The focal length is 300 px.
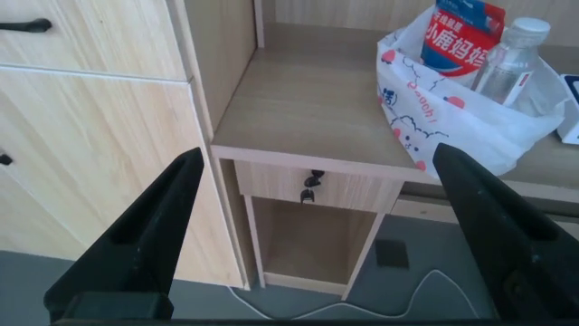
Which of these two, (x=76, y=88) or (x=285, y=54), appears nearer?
(x=76, y=88)

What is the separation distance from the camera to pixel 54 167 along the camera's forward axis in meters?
0.550

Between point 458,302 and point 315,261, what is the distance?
47.1cm

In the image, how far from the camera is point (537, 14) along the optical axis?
0.633m

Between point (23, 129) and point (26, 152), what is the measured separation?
6.8 centimetres

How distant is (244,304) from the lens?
36.43 inches

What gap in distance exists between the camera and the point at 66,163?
53.5 cm

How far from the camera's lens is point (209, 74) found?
1.373ft

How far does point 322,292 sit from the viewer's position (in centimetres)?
94.2

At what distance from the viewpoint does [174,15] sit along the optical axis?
0.321 meters

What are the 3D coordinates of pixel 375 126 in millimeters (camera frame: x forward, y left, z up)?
(487, -139, 74)

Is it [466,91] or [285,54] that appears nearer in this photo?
[466,91]

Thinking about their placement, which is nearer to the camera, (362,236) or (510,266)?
(510,266)

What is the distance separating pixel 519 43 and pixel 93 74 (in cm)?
51.4

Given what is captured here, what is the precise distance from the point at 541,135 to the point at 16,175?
881 mm

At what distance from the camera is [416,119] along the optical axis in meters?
0.420

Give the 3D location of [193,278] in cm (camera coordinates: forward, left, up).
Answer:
(88.0, 28.8, -31.4)

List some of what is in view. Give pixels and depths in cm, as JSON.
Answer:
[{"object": "white shopping bag", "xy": [434, 113], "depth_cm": 40.1}, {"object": "drawer", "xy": [312, 186], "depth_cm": 47.6}]
